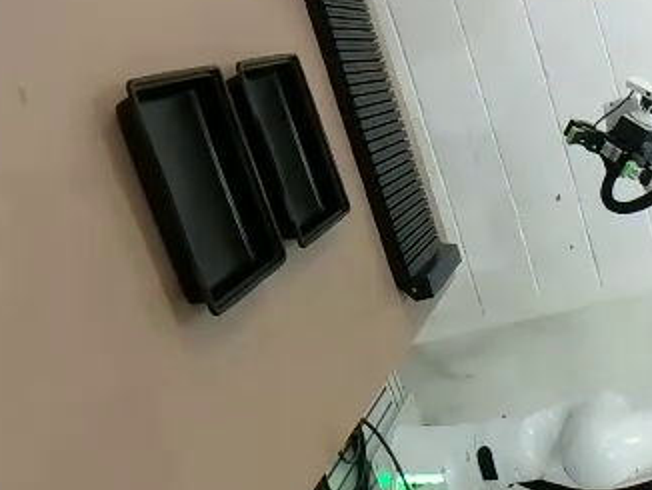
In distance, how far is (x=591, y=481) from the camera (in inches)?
38.67

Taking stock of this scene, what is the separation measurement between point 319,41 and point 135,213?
18.48 inches

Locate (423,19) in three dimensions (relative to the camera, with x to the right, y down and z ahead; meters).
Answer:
(0.272, -0.680, 2.085)

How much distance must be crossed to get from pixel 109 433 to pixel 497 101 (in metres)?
1.81

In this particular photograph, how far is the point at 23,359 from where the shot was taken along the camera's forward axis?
1.347ft

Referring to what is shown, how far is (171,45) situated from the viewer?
625mm

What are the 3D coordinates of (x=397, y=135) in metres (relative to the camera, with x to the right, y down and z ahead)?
(0.100, -0.160, 1.038)

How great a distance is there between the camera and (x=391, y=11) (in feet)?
6.95

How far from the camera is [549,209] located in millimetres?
2084

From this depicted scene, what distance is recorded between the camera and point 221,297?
563 mm

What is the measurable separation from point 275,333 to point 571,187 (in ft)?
5.21

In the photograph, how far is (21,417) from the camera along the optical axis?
0.40 m

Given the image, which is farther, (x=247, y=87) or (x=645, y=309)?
(x=645, y=309)

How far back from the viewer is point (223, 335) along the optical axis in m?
0.60

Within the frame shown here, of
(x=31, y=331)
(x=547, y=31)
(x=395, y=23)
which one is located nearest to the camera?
(x=31, y=331)

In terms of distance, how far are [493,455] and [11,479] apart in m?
0.84

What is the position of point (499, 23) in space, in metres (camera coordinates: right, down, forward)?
(0.482, -0.655, 1.998)

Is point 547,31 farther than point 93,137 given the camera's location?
Yes

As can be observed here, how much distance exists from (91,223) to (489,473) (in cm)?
80.2

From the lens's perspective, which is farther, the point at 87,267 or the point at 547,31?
the point at 547,31

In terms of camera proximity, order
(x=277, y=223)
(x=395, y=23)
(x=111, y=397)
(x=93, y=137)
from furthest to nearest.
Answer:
1. (x=395, y=23)
2. (x=277, y=223)
3. (x=93, y=137)
4. (x=111, y=397)

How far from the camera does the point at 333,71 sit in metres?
0.93

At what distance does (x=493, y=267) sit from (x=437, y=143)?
42.2cm
